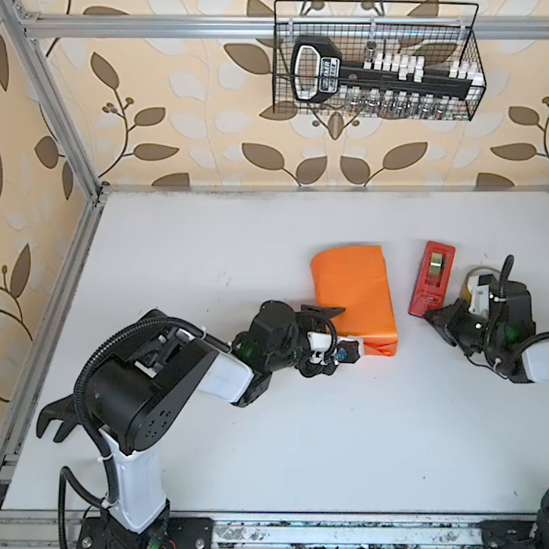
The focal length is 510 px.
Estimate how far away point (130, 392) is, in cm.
50.6
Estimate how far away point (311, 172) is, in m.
1.23
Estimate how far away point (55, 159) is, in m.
1.12
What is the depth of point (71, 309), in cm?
103.5
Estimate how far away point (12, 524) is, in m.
0.79
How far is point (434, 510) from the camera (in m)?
0.79
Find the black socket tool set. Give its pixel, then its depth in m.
(319, 72), 0.854 m
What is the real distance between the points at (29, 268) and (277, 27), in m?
0.68
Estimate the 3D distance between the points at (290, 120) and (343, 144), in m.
0.14
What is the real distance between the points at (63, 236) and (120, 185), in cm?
18.4
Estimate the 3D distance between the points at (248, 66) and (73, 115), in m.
0.41
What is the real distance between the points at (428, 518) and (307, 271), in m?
0.49
